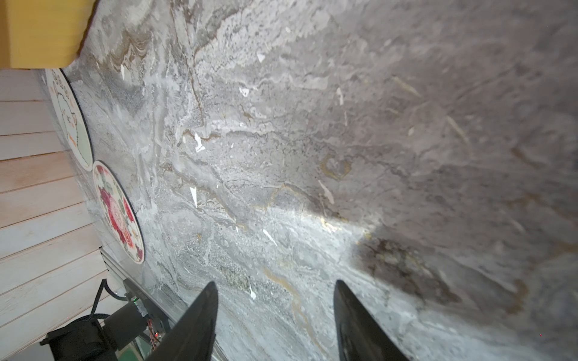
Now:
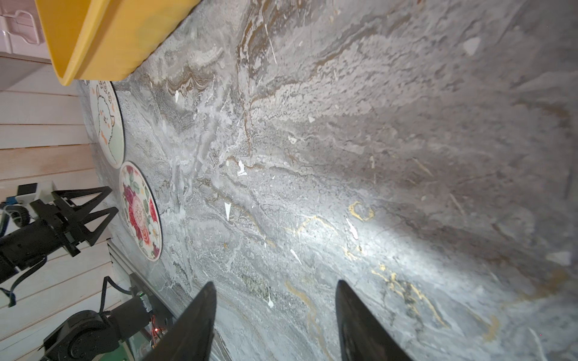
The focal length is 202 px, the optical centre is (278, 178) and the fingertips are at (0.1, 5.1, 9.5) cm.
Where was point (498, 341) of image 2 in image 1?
[528, 313]
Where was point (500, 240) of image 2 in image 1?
[525, 170]
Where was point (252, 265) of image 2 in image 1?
[228, 255]
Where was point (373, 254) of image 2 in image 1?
[355, 220]
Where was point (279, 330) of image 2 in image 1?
[266, 323]
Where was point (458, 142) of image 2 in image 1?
[454, 34]
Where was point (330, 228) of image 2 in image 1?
[302, 195]
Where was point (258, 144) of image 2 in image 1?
[209, 108]
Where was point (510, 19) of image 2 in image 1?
out of view
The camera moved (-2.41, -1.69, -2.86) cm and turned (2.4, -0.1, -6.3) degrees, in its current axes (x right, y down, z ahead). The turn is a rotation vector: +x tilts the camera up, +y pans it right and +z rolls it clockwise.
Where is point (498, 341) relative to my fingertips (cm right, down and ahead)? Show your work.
Match in image 1: (528, 313)
Lens distortion: small
Without the rotation = (528, 313) rotated by (-2.4, 0.1, 6.3) degrees = (520, 354)
Disparity in x = 520 - 498 = 22 px
Pixels from centre = 520 - 278 = 242 px
Depth = (focal length × move right - pixels from centre × move ahead) / disparity = (202 × (-2.41) - 242 × (-2.86)) / 22 = (-486.82 - (-692.12)) / 22 = 205.3 / 22 = 9.3 cm
Right of the camera ≈ 10.2 cm
Down from the camera ≈ 7.0 cm
From the fingertips = (right, down, depth) - fingertips = (10.2, 7.0, 9.3) - (0.1, 5.1, 9.5) = (10.1, 1.9, -0.2) cm
Between the fingers? no
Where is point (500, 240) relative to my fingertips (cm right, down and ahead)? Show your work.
Match in image 1: (525, 170)
Lens distortion: small, but non-square pixels can throw off triangulation
Estimated depth ≈ 8.9 cm
Right of the camera ≈ 9.8 cm
Down from the camera ≈ 2.5 cm
From the fingertips = (right, down, depth) - fingertips = (9.8, 2.5, 8.9) - (0.1, 5.1, 9.5) = (9.7, -2.6, -0.6) cm
Between the fingers? no
